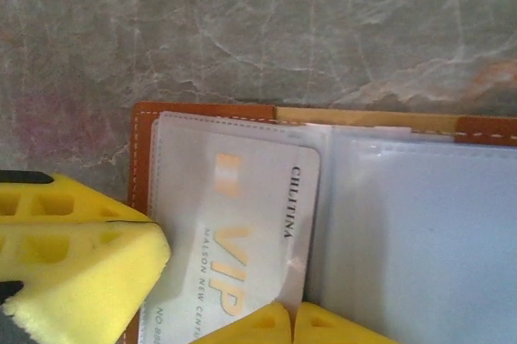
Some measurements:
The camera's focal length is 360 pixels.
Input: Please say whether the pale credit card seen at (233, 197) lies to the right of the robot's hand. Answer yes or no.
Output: No
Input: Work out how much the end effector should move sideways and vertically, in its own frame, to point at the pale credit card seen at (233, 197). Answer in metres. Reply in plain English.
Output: The in-plane displacement from the gripper axis to the pale credit card seen at (233, 197) amounts to 0.017 metres to the left and 0.028 metres up.
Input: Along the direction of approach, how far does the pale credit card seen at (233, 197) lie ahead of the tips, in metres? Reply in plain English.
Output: The approach-axis offset between the TCP and the pale credit card seen at (233, 197) is 0.017 metres.
